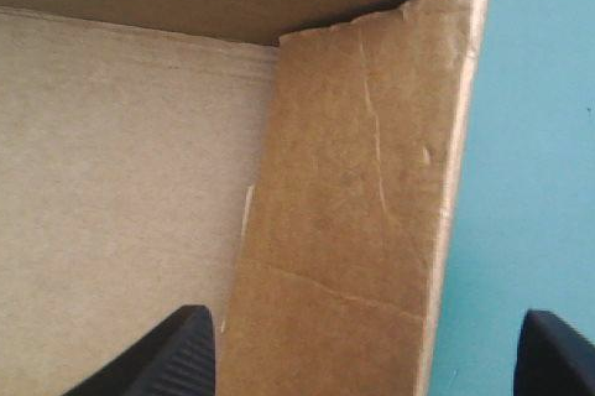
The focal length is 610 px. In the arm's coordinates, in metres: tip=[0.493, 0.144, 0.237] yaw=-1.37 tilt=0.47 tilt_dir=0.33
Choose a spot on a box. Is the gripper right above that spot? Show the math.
Box: pixel (215, 125)
Spot straight below the gripper: (381, 300)
Error right in the image ≈ -0.071 m
Error up in the image ≈ 0.072 m
Image right, in the arm's axes = (cos(yaw), sin(yaw)) = (cos(-1.37), sin(-1.37)) = (0.199, -0.980)
Image up, in the arm's axes = (-sin(yaw), cos(yaw)) = (0.980, 0.199)
Move = error right * image right + error up * image up = -0.071 * (0.199, -0.980) + 0.072 * (0.980, 0.199) = (0.056, 0.084) m
Target = tip + move = (0.493, 0.144) + (0.056, 0.084) = (0.549, 0.228) m
Length of the move = sqrt(0.056^2 + 0.084^2) = 0.101 m
Lined up (within 0.02 m)? 0.101 >= 0.02, so no
